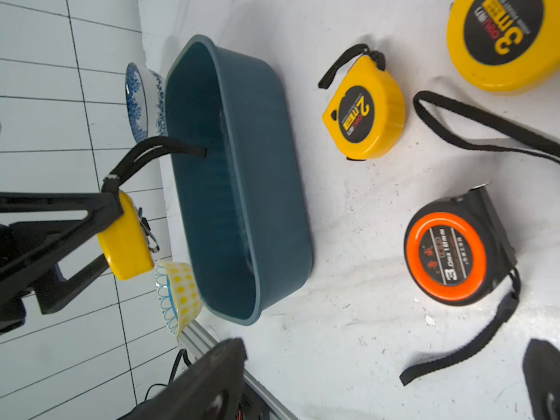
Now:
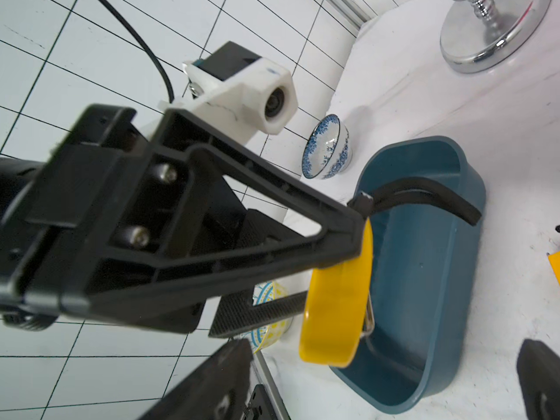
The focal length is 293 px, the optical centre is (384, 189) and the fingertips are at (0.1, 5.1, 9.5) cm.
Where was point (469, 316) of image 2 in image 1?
[307, 206]
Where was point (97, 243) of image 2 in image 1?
out of view
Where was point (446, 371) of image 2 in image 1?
[291, 264]
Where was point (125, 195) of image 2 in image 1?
out of view
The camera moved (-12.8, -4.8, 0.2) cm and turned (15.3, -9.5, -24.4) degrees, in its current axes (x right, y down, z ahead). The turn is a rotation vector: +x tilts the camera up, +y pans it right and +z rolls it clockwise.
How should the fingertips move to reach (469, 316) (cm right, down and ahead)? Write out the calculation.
Match in image 1: (307, 206)
Lens distortion: small
With the camera's turn undone = (307, 206) rotated by (-15.3, 9.5, 24.4) degrees = (337, 259)
Disparity in x = 337 - 469 = -132 px
Pixels from centre = 337 - 384 = -47 px
Depth = (focal length * move right - pixels from centre * move ahead) / disparity = (293 * (-12.8) - (-47) * 0.2) / (-132) = (-3750.4 - (-9.4)) / (-132) = -3741 / (-132) = 28.3 cm
Right of the camera ~ 8.2 cm
Down from the camera ~ 11.5 cm
Offset = (right, down, depth) - fingertips = (8.2, 11.5, 28.3) - (0.1, 5.1, 9.5) = (8.1, 6.4, 18.8) cm
Would the fingertips close on that exact spot? no
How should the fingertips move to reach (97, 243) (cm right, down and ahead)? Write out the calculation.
Match in image 1: out of view, so can't triangulate
Depth by eye ~ 9.3 cm
Right of the camera = (x - centre x) * depth / focal length = (97 - 384) * 9.3 / 293 = -9.1 cm
Down from the camera = (y - centre y) * depth / focal length = (243 - 189) * 9.3 / 293 = 1.7 cm
Offset = (right, down, depth) - fingertips = (-9.1, 1.7, 9.3) - (0.1, 5.1, 9.5) = (-9.2, -3.4, -0.2) cm
Would the fingertips close on that exact spot? no
